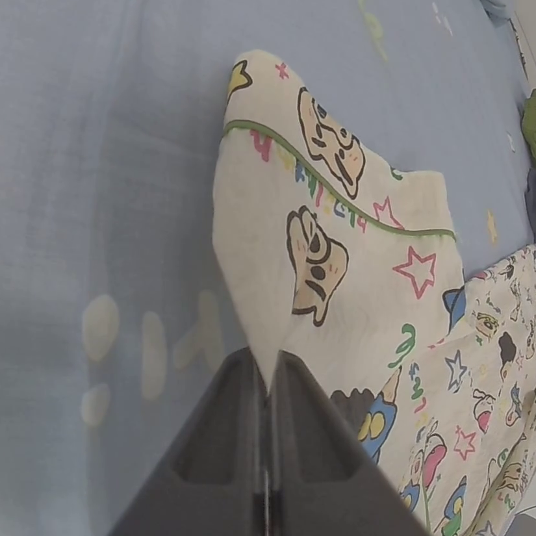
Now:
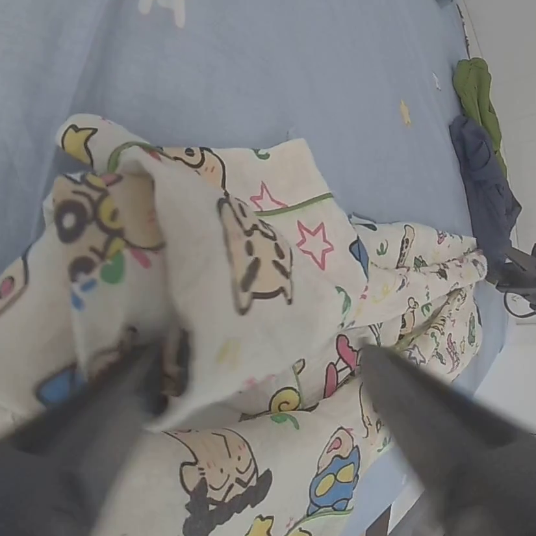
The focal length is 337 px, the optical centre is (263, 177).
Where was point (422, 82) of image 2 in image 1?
[501, 160]
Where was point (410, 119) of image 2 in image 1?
[496, 231]
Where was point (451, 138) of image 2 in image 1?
[527, 210]
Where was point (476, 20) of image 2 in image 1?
[529, 31]
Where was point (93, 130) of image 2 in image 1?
moved
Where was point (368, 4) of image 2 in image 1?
[448, 90]
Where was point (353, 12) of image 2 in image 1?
[437, 118]
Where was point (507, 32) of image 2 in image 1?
out of view
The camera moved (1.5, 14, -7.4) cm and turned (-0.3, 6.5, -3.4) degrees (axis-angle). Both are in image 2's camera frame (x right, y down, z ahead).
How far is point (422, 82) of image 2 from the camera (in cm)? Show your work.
Same point in image 1: (501, 160)
Lens distortion: too large to triangulate
Estimated depth ≈ 48.5 cm
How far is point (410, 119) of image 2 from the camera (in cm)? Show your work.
Same point in image 1: (496, 231)
Lens distortion: too large to triangulate
Estimated depth ≈ 40.2 cm
